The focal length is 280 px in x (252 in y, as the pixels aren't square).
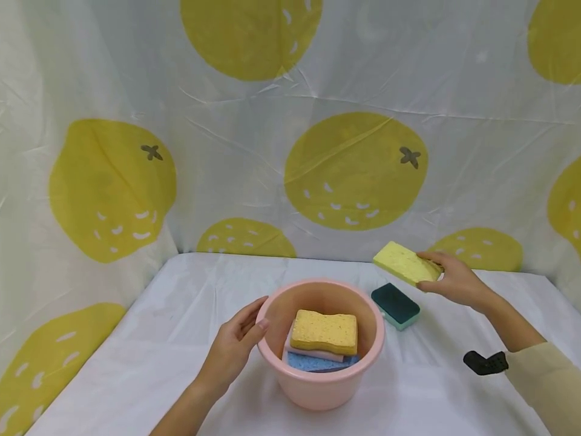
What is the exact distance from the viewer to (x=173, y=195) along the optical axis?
75.1 centimetres

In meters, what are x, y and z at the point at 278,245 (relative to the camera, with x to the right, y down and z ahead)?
(-0.032, 0.085, 0.784)

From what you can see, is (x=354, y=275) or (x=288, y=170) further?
(x=354, y=275)

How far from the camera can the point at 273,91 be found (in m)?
0.577

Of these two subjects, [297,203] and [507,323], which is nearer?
[507,323]

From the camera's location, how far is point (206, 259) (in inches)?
31.84

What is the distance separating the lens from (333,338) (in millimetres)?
453

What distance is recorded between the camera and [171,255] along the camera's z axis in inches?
32.01

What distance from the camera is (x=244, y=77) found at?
1.864 ft

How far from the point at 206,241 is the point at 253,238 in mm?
144

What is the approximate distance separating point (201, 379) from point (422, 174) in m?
0.593

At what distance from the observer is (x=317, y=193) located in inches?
26.79

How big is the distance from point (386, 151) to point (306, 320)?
42.1cm

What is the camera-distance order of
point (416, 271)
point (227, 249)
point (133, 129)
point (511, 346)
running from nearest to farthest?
point (511, 346) < point (416, 271) < point (133, 129) < point (227, 249)

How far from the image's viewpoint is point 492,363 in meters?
0.387

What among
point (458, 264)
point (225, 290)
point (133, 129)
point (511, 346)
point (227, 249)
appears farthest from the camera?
point (227, 249)

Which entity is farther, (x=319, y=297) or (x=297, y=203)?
(x=297, y=203)

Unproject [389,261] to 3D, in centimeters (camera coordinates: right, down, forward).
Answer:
(19.5, 9.5, 54.4)

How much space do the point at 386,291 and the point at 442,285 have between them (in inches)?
6.91

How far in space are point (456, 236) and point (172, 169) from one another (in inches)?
29.21

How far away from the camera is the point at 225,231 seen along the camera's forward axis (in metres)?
0.784

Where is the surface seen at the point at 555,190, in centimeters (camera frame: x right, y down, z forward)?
(59.9, -7.0, 59.2)

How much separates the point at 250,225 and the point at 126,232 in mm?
276
